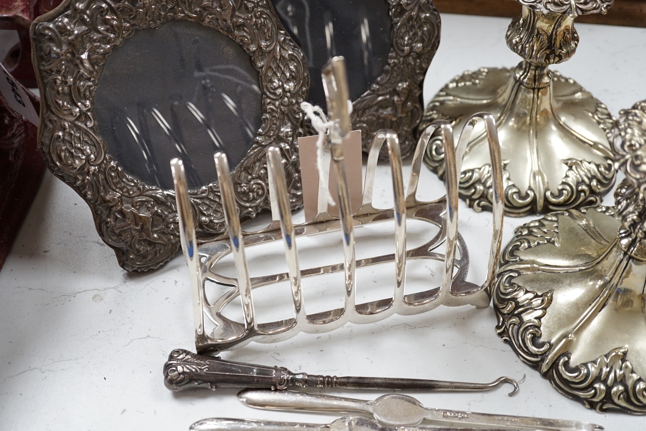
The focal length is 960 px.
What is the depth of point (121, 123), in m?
0.525
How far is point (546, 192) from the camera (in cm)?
58.7
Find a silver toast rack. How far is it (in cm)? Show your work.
Position in the image: (346, 227)
Edges: (191, 284), (501, 181)
Apparent size = √((501 − 191)² + (284 − 181)²) = 327 px
Actual size ≈ 17.3 cm
Depth = focal length × actual size / apparent size = 960 × 17.3 / 327 = 50.8 cm
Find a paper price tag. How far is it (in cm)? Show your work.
Position in the image: (313, 174)
Edges: (309, 220), (353, 130)
Apparent size = √((353 − 309)² + (220 − 130)²) = 100 px
Actual size ≈ 5.4 cm
Depth = focal length × actual size / apparent size = 960 × 5.4 / 100 = 51.8 cm
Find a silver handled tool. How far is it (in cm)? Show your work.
Position in the image: (282, 377)
Edges: (163, 369), (517, 388)
Apparent size = √((517 − 163)² + (388 − 369)²) = 355 px
Actual size ≈ 18.3 cm
Depth = focal length × actual size / apparent size = 960 × 18.3 / 355 = 49.5 cm
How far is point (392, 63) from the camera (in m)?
0.595
